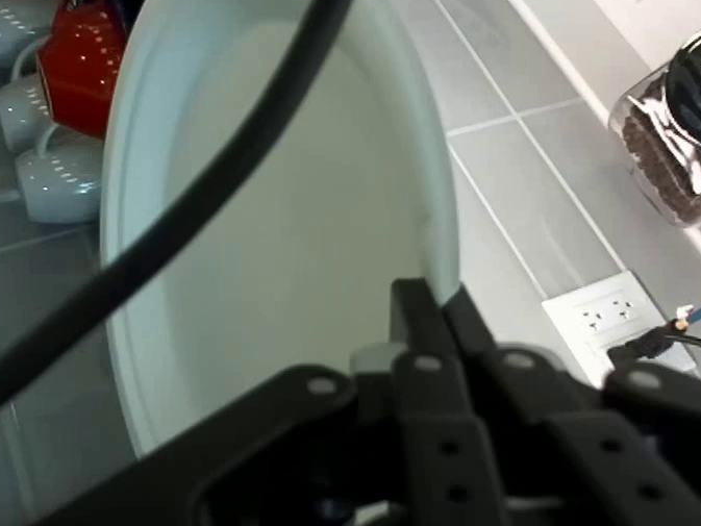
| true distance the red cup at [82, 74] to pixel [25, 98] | 20 centimeters |
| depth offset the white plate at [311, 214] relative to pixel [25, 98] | -43 centimeters |
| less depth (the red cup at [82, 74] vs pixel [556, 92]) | the red cup at [82, 74] |
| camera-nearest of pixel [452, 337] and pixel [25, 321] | pixel [452, 337] |
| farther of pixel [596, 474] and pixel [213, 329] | pixel [213, 329] |
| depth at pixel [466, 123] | 90 centimeters |
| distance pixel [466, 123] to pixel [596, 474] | 84 centimeters |
